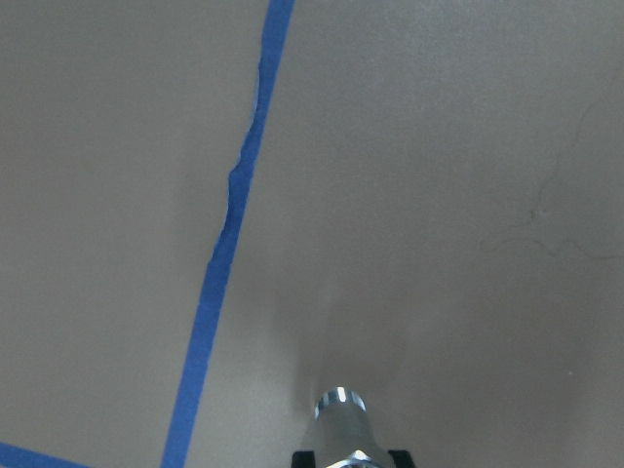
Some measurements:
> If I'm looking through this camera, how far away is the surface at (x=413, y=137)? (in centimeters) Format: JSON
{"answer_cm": 18.5}
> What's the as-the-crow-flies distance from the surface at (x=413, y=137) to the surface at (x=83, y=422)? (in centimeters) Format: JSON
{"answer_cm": 18.7}
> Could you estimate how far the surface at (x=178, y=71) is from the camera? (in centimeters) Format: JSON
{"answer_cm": 18.9}
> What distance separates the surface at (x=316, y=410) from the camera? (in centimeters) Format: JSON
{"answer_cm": 18.7}
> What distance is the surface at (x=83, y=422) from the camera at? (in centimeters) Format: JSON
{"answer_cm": 19.5}
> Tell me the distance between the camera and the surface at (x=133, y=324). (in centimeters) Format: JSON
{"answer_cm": 19.3}
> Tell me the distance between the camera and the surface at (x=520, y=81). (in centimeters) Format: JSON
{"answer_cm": 18.2}
